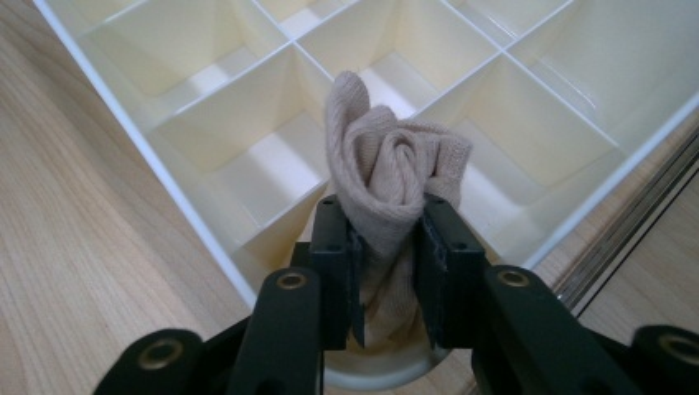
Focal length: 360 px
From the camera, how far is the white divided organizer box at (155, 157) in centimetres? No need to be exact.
10 centimetres
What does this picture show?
A black two-fingered gripper holds a bunched beige knit fabric item, likely a sock, over a white compartmented organizer on a wood-grain surface.
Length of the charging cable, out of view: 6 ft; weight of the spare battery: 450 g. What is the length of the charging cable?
6 ft
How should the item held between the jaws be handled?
Grip it firmly, then release it gently into a compartment
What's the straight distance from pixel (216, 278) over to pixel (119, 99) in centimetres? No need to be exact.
9 centimetres
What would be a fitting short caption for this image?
Gripper placing fabric in an organizer
